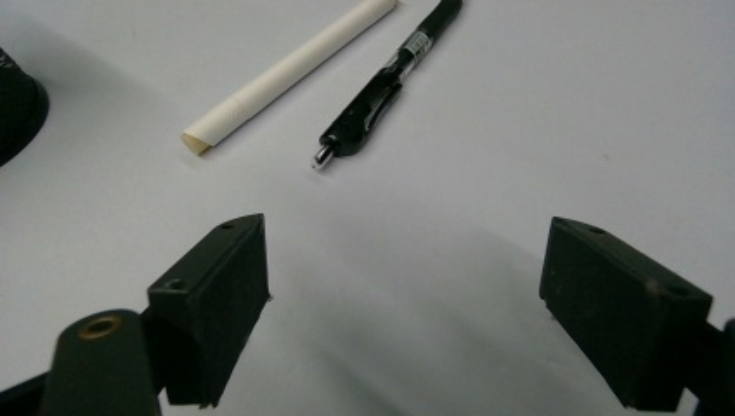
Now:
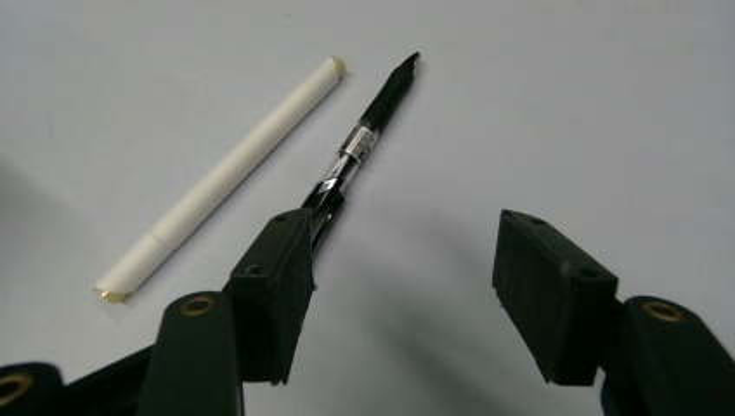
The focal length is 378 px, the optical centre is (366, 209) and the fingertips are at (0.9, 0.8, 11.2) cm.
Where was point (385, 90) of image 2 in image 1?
[439, 7]
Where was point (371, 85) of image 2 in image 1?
[425, 8]
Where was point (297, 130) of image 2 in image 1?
[357, 41]
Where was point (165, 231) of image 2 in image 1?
[245, 98]
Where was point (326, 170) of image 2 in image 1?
[386, 63]
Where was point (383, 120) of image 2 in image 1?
[436, 32]
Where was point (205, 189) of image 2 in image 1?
[279, 72]
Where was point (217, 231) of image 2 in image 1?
[286, 109]
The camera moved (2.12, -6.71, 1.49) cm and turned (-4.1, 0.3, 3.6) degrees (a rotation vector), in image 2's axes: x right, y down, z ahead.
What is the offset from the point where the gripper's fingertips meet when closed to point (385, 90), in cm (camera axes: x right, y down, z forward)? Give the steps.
In image 1: (439, 7)
Lens distortion: small
Corrected for the turn = (439, 7) rotated by (4.1, -0.3, -3.6) degrees = (426, -33)
Shift in y = -33 - 90 = -123 px
Pixels from centre = -33 - 209 = -242 px
Depth = (focal length * move down - pixels from centre * move ahead) / shift = (378 * (-6.71) - (-242) * 1.49) / (-123) = (-2536.38 - (-360.58)) / (-123) = -2175.8 / (-123) = 17.7 cm
Right of the camera = (x - centre x) * depth / focal length = (385 - 366) * 17.7 / 378 = 0.9 cm
Down from the camera = (y - centre y) * depth / focal length = (90 - 209) * 17.7 / 378 = -5.6 cm
Offset = (right, down, depth) - fingertips = (0.9, -5.6, 17.7) - (0.9, 0.8, 11.2) = (0.0, -6.4, 6.5) cm
Between the fingers? no
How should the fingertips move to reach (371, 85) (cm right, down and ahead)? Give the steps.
In image 1: (425, 8)
Lens distortion: small
Corrected for the turn = (425, 8) rotated by (4.1, -0.3, -3.6) degrees = (411, -31)
Shift in y = -31 - 85 = -116 px
Pixels from centre = -31 - 209 = -240 px
Depth = (focal length * move down - pixels from centre * move ahead) / shift = (378 * (-6.71) - (-240) * 1.49) / (-116) = (-2536.38 - (-357.6)) / (-116) = -2178.78 / (-116) = 18.8 cm
Right of the camera = (x - centre x) * depth / focal length = (371 - 366) * 18.8 / 378 = 0.2 cm
Down from the camera = (y - centre y) * depth / focal length = (85 - 209) * 18.8 / 378 = -6.2 cm
Offset = (right, down, depth) - fingertips = (0.2, -6.2, 18.8) - (0.9, 0.8, 11.2) = (-0.7, -7.0, 7.6) cm
Between the fingers? no
